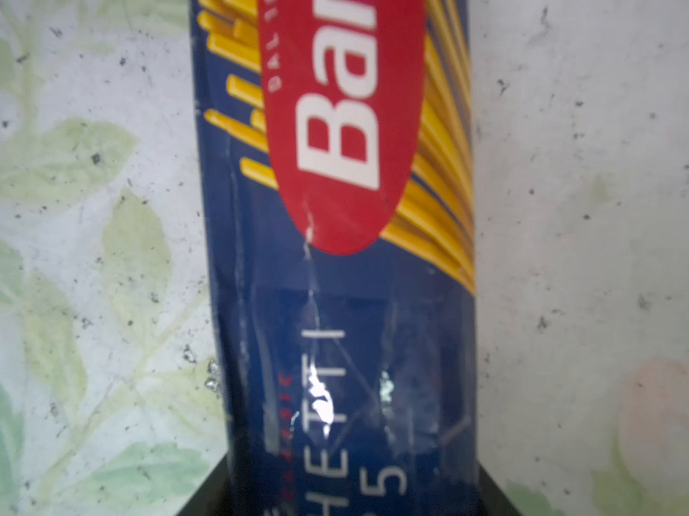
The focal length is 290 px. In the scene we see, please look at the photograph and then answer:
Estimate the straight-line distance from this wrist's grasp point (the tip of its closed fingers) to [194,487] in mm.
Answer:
58

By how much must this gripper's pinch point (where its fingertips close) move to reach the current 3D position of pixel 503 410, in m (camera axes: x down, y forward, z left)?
(-0.005, 0.006, -0.055)

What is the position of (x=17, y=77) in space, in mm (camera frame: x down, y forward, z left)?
(-60, 108, 117)

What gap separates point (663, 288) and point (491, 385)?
0.067m

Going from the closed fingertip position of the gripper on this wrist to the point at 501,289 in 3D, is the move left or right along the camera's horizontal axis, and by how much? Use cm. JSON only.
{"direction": "right", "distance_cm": 5.5}

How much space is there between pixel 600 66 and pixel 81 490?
231 mm

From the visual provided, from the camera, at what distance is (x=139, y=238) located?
104mm

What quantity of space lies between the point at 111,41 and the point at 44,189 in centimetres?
5.5

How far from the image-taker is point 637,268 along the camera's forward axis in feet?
0.323

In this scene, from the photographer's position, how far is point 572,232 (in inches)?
3.93

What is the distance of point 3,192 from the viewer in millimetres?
107

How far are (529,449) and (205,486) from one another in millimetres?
103

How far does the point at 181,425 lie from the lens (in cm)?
10.1

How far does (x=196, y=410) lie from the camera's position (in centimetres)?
10.1

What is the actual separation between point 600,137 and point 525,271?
50 millimetres

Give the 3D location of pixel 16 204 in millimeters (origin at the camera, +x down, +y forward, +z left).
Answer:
(-18, 106, 118)

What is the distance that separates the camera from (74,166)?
106 millimetres

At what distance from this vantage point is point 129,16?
4.24 inches

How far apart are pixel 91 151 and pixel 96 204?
0.059 feet

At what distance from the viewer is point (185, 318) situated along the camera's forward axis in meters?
0.102

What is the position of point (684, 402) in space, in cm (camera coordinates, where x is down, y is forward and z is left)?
(4.6, 9.6, -11.7)

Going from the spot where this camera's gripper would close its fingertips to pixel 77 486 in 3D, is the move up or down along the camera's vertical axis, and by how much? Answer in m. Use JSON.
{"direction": "down", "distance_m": 0.022}
